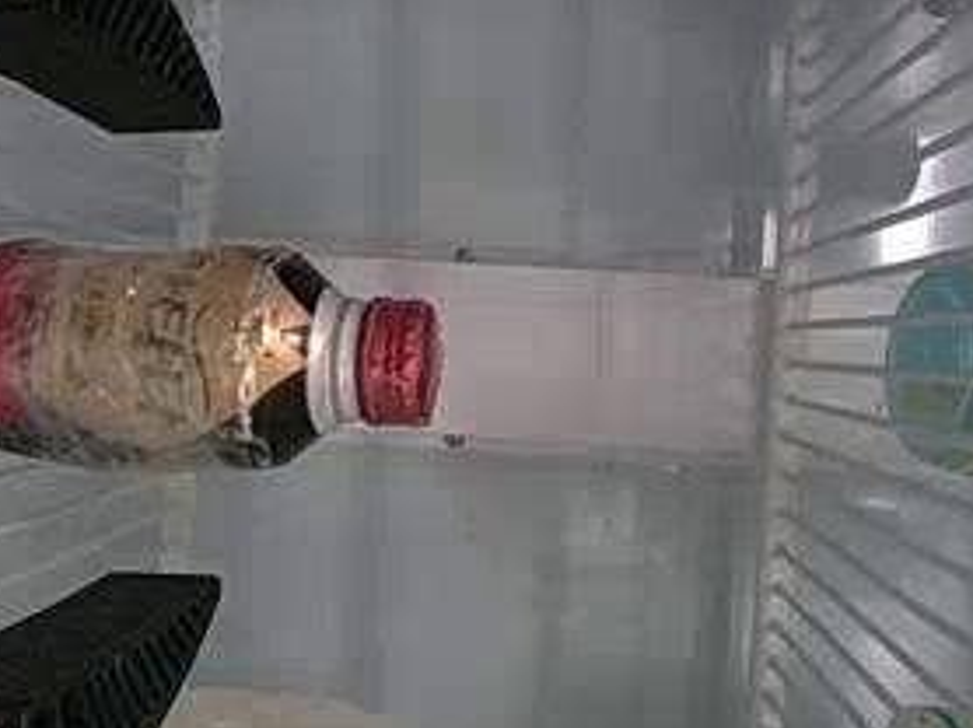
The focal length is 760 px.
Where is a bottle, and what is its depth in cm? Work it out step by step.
Pixel: (173, 358)
Endpoints: (190, 465), (194, 252)
Size in pixels = sqrt((194 - 190)^2 + (465 - 252)^2) = 213 px
Physical size ≈ 5.8 cm
Depth = focal length * physical size / size in pixels = 760 * 5.8 / 213 = 20.7 cm
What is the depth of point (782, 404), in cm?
34.3
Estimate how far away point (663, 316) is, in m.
0.361
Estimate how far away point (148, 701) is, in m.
0.141
